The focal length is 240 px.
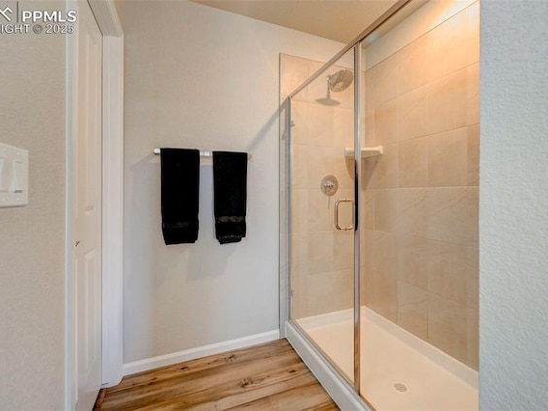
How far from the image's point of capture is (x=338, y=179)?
1.78 metres

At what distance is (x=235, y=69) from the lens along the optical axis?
169 cm

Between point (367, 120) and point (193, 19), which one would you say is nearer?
point (193, 19)

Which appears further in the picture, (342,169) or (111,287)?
(342,169)

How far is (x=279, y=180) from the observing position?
1868 millimetres

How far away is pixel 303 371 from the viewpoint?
5.02 ft

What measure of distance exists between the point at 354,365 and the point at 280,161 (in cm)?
139

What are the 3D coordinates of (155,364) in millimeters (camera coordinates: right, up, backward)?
(-769, -1028, -1503)

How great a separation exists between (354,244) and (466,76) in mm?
1166

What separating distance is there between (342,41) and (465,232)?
5.73 feet

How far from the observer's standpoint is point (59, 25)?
0.66 meters

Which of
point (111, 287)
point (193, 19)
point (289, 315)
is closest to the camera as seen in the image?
point (111, 287)

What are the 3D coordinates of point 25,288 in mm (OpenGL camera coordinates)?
(-562, -189, -512)

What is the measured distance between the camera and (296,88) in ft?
6.20

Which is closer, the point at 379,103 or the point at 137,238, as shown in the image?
the point at 137,238

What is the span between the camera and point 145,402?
49.8 inches

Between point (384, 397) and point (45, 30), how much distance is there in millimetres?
2072

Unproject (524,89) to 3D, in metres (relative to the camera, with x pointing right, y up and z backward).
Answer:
(0.37, 0.17, -0.37)

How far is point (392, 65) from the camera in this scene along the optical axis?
184cm

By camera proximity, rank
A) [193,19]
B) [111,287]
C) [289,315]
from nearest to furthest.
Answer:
[111,287]
[193,19]
[289,315]

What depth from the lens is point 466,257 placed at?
1429mm

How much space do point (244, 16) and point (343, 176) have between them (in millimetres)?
1360

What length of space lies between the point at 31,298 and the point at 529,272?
97 centimetres
